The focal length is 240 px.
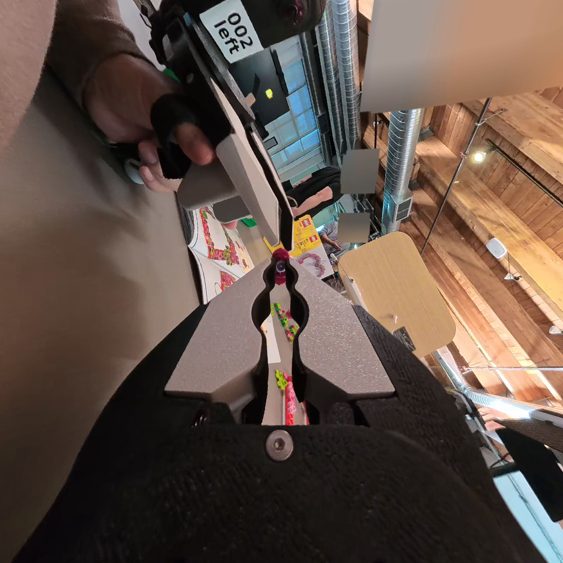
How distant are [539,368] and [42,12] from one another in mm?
4799

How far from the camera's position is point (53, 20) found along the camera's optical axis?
107 mm

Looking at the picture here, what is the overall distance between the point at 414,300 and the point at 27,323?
2.389 ft

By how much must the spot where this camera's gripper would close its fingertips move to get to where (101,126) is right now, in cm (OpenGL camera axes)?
(-13.7, 10.5, -2.6)

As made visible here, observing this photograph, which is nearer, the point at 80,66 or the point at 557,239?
the point at 80,66

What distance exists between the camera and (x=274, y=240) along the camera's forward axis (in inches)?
5.66

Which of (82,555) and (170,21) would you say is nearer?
(82,555)

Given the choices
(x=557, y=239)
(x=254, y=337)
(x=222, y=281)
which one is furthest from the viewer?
(x=557, y=239)

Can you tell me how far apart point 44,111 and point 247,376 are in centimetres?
20.9

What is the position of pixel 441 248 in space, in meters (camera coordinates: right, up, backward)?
(3.035, 0.630, -4.474)

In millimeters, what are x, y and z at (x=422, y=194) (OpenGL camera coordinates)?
(2935, 1809, -4899)

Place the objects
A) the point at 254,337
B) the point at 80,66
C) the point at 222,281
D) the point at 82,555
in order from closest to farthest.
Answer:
1. the point at 82,555
2. the point at 254,337
3. the point at 80,66
4. the point at 222,281

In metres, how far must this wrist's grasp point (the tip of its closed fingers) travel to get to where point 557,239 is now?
4.126

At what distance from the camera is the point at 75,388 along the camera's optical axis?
100mm

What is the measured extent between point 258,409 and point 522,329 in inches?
200.97

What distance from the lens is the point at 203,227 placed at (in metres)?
0.268

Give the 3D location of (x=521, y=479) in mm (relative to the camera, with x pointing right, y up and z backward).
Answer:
(4641, -3836, -4568)

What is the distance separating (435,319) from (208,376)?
736 mm

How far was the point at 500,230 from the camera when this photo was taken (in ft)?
10.155

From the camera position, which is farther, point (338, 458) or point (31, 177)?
point (31, 177)

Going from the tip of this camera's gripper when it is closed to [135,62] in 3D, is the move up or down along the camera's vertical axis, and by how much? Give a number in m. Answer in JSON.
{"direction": "up", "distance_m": 0.132}

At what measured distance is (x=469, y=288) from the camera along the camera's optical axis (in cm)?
493.2

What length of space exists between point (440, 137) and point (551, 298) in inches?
109.92

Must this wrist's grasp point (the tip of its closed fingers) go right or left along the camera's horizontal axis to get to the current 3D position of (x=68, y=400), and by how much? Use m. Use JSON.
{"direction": "left", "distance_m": 0.087}

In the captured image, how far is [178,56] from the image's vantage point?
127 millimetres

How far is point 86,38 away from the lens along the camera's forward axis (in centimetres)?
15.5

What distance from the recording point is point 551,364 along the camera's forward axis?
11.162 ft
